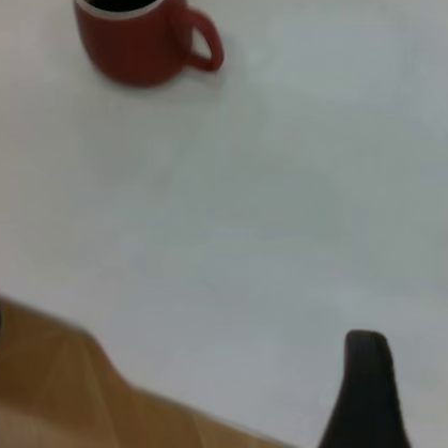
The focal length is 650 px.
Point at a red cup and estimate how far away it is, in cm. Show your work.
Position in the image: (141, 46)
Opposite edges: (78, 27), (186, 2)
Size in pixels = √((186 - 78)² + (27 - 2)²) = 111 px
True size ≈ 8.8 cm
Distance from the camera = focal length × true size / size in pixels = 650 × 8.8 / 111 = 51.5 cm
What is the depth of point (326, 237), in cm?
51.2
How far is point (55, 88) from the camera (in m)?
0.567
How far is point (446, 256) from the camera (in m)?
0.509
